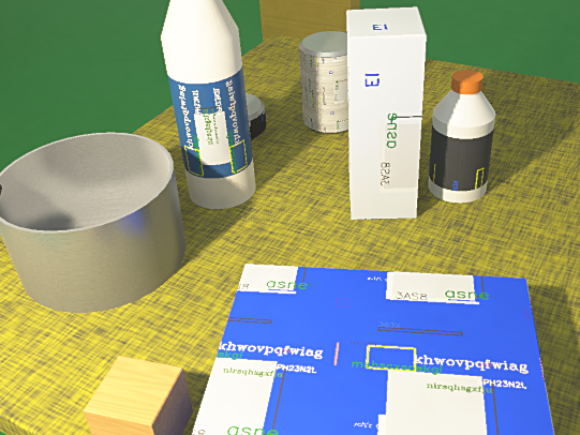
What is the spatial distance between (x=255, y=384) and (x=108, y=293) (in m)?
0.191

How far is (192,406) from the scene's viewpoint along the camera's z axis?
1.789 ft

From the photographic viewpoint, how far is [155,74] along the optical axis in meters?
2.817

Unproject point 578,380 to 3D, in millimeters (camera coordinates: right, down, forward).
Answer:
(226, 128, 541)

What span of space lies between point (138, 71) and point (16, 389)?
2433 millimetres

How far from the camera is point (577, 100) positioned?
90.8 centimetres

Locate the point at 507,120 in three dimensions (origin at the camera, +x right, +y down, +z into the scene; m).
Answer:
(0.277, -0.123, 0.877)

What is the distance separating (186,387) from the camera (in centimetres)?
52.0

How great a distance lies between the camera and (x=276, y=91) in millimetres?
984

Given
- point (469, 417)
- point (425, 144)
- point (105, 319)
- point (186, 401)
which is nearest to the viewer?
point (469, 417)

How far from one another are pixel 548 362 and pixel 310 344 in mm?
194

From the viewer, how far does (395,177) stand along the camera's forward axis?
694 mm

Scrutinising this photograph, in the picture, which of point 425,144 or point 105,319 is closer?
point 105,319

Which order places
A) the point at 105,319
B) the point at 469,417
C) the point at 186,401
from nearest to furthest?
the point at 469,417 → the point at 186,401 → the point at 105,319

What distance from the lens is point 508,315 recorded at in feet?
1.803

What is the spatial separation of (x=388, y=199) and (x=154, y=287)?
250mm

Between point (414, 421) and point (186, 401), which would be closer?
point (414, 421)

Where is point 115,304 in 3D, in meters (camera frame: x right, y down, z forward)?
(-0.161, 0.080, 0.640)

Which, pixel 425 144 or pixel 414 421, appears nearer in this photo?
pixel 414 421

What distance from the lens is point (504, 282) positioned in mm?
581

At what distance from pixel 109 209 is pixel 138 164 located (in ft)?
0.236

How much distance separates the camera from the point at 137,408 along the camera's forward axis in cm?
48.1

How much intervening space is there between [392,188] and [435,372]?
24.1 cm
